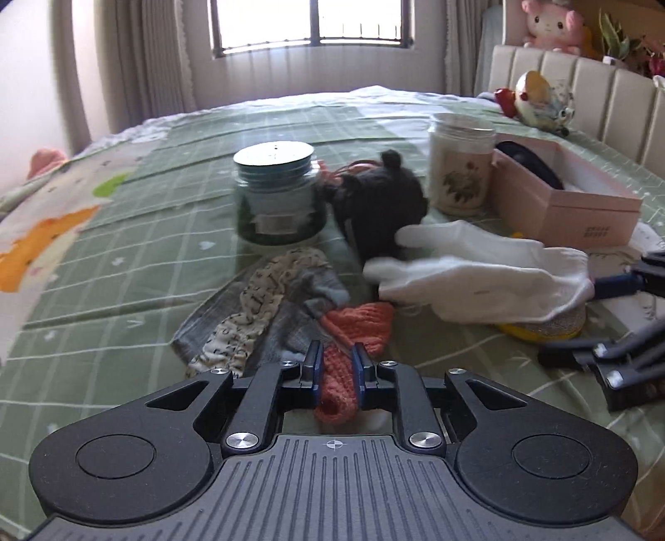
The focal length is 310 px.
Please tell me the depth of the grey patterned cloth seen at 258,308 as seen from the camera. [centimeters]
Maybe 17.0 centimeters.
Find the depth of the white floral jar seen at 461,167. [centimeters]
The depth is 28.6 centimeters.
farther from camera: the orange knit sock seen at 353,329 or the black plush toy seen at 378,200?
The black plush toy.
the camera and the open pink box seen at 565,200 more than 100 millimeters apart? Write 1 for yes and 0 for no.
1
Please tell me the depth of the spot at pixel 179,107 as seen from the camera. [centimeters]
Roughly 163.3 centimeters.
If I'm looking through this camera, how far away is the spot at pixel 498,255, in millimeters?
207 millimeters or so.
